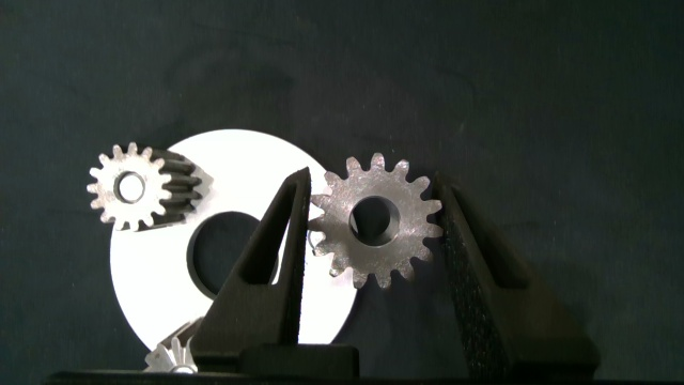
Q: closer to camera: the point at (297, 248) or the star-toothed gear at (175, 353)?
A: point at (297, 248)
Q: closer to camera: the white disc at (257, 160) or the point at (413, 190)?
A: point at (413, 190)
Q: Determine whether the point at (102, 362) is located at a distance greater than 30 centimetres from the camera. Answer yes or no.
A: No.
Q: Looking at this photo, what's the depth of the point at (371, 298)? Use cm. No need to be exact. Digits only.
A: 19
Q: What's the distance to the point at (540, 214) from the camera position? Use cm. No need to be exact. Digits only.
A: 19
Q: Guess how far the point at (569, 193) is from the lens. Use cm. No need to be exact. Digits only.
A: 19
